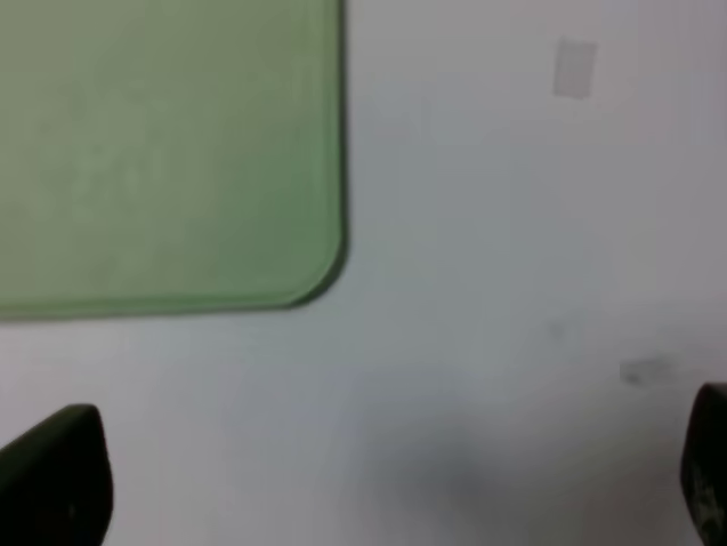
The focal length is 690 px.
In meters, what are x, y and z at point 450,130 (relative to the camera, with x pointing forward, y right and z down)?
(0.367, 0.046, -0.075)

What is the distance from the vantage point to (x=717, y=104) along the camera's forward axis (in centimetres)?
38.0

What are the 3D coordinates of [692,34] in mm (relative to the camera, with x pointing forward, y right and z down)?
(381, 179, -130)

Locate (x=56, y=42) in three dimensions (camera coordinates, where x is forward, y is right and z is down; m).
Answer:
(0.350, -0.153, -0.115)

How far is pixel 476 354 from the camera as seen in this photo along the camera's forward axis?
14.23 inches

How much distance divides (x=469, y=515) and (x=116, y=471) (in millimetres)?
177

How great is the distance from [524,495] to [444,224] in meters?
0.145

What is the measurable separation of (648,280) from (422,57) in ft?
0.551

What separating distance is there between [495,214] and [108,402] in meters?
0.218

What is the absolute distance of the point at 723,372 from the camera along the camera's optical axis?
1.219ft

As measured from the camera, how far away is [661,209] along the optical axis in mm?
374

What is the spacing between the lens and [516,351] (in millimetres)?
363

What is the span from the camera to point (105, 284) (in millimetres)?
344

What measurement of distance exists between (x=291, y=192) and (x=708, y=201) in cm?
22.3

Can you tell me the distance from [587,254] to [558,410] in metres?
0.083

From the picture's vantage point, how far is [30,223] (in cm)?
34.4

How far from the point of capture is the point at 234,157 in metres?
0.354

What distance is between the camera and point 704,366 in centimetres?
37.1
